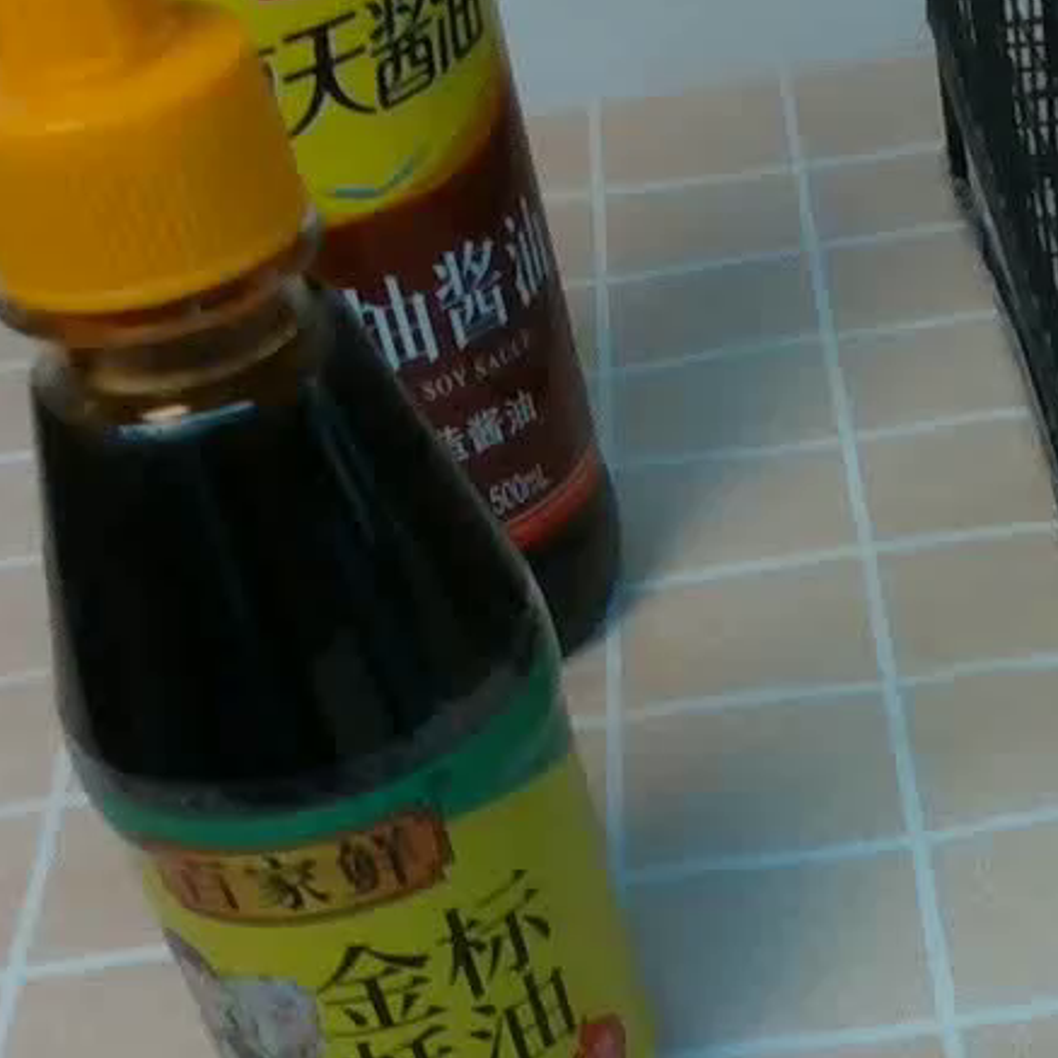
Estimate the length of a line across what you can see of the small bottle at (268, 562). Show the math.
Physical span ≈ 4.6 cm
Opposite edges: (55, 666), (459, 471)
Span in the image = √((459 − 55)² + (666 − 471)²) = 449 px
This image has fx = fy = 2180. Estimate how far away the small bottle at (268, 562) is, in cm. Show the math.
Depth = focal length × physical span / span in the image = 2180 × 4.6 / 449 = 22.3 cm
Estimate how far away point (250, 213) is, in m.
0.201
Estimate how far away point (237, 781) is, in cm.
22.4
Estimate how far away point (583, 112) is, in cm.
53.9
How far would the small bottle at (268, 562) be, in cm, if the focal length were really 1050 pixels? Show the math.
Depth = focal length × physical span / span in the image = 1050 × 4.6 / 449 = 10.8 cm
